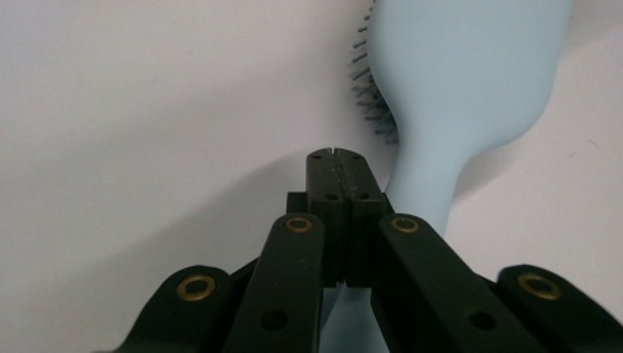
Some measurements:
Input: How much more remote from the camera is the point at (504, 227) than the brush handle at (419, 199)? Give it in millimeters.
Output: 39
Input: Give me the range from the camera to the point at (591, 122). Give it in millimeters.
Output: 158
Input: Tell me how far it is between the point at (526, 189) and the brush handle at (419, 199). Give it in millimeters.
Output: 79
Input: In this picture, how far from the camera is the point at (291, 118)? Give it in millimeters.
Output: 124
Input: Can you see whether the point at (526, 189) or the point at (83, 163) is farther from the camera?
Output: point at (526, 189)
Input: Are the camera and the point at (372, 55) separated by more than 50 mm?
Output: Yes
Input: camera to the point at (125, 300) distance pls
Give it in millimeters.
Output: 94
